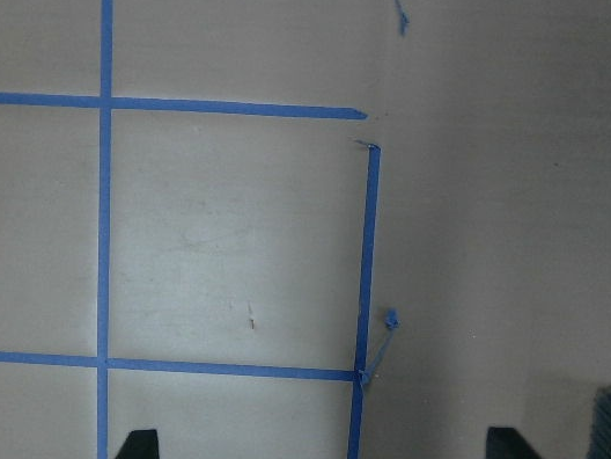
<question>More than 0.2 m between the camera and the surface at (487, 119)?</question>
<answer>Yep</answer>
<question>How far from the surface at (507, 56) is the surface at (604, 368)?</question>
<answer>About 0.297 m</answer>
<question>please estimate depth for the surface at (118, 38)</question>
<answer>About 0.471 m</answer>
<question>How far off is the surface at (103, 66) from whoever took this picture?</question>
<answer>About 0.472 m</answer>
<question>What's the camera's distance to the surface at (295, 198)?</question>
<answer>About 0.485 m</answer>
<question>1 m: is the surface at (604, 368) farther than that from the camera?</question>
<answer>Nope</answer>
